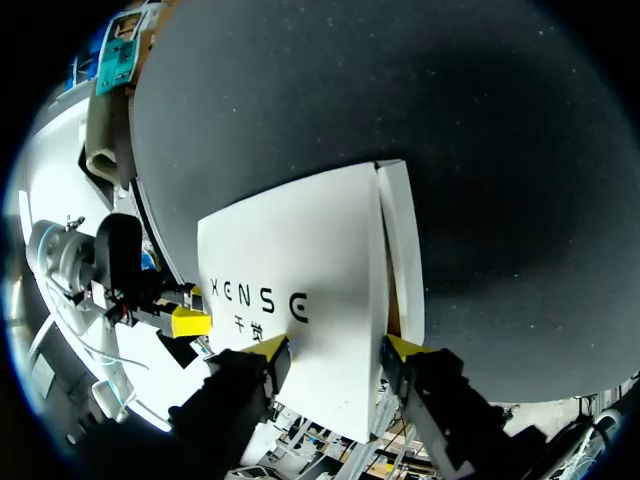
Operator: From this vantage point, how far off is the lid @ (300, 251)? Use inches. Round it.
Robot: 4 in.
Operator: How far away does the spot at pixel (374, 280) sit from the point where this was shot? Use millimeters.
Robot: 91 mm.
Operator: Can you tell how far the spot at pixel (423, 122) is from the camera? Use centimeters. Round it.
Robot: 8 cm.
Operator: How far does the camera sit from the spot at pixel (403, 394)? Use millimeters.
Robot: 70 mm.
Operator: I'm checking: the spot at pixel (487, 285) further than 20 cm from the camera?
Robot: No.
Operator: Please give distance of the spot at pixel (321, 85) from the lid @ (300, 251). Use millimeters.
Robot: 103 mm.
